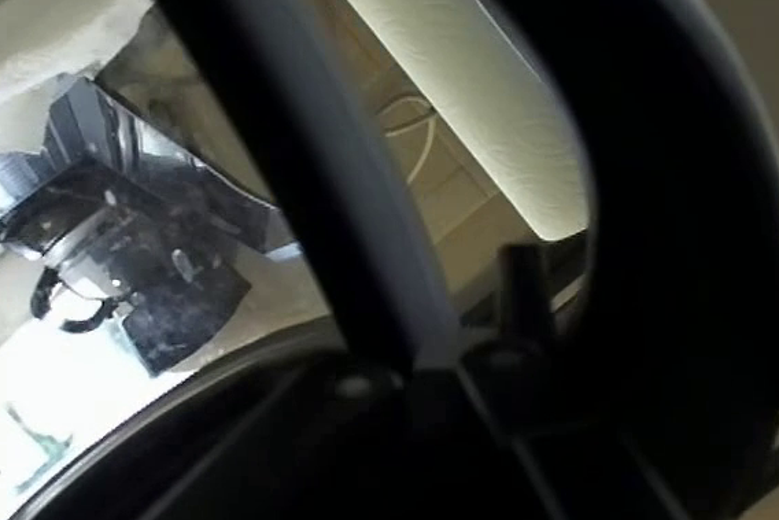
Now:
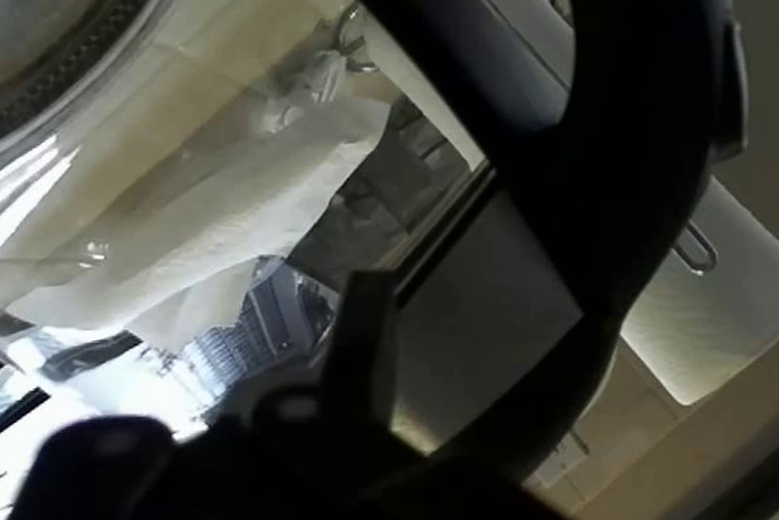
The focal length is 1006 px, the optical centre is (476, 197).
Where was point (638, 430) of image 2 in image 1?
[445, 208]
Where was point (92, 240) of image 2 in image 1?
out of view
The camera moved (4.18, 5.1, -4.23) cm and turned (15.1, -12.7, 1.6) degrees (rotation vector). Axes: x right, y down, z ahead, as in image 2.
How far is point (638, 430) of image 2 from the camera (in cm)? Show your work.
Match in image 1: (445, 208)
Lens distortion: small
Without the rotation = (445, 208) rotated by (-15.1, 12.7, -1.6) degrees = (679, 482)
Disparity in y = 482 - 430 = 52 px
Pixels from centre = 482 - 197 = 285 px
Depth = (focal length * move down - pixels from centre * move ahead) / disparity = (1006 * 5.1 - 285 * (-4.23)) / 52 = (5130.6 - (-1205.55)) / 52 = 6336.15 / 52 = 121.8 cm
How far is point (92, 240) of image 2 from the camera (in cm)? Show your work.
Match in image 1: out of view, so can't triangulate
Depth by eye ≈ 51.7 cm
